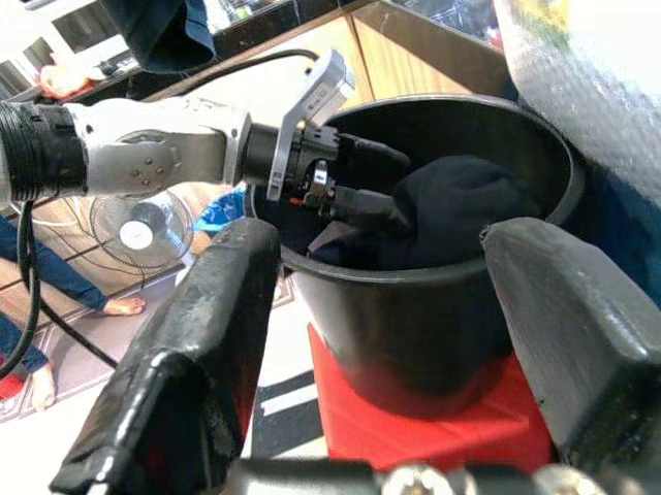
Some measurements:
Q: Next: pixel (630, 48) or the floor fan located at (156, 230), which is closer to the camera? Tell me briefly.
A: Pixel (630, 48) is closer.
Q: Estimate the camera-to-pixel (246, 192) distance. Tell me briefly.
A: Close to 36.8 centimetres.
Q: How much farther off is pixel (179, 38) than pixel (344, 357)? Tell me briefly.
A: 9.9 centimetres farther.
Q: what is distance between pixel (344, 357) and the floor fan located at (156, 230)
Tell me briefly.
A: Looks like 99.3 centimetres.
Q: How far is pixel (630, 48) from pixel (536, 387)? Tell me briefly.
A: Roughly 21.3 centimetres.
